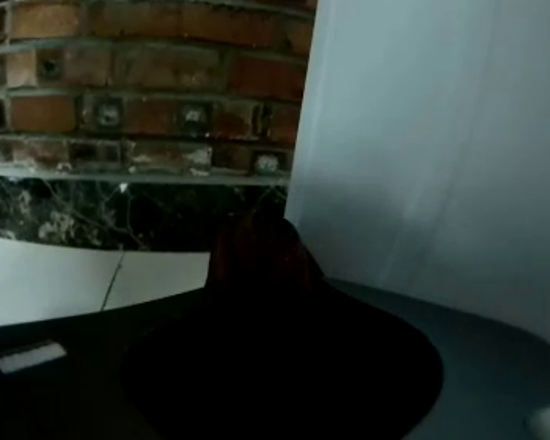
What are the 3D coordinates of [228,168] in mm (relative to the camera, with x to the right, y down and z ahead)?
(-63, -67, 311)

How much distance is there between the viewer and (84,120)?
0.233 meters

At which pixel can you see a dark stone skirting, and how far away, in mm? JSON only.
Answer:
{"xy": [93, 206], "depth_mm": 284}

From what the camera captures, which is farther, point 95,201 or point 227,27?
point 95,201

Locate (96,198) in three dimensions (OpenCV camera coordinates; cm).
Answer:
(-23.9, -1.8, 27.9)

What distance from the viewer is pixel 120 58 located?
204 mm

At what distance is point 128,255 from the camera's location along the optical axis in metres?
0.328

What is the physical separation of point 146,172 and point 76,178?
98mm

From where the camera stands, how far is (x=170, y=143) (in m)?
0.275

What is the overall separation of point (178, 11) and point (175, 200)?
23.3 cm

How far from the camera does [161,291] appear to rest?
294 mm

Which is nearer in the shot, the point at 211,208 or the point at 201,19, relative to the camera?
the point at 201,19

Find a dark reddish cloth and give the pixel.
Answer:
[258,261]

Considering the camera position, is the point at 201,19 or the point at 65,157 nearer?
the point at 201,19

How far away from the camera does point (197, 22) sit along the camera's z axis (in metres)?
0.200

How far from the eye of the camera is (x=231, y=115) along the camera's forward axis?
0.891 ft

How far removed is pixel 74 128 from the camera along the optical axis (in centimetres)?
23.5

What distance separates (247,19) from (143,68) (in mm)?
135

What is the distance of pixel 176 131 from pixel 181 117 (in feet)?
0.063
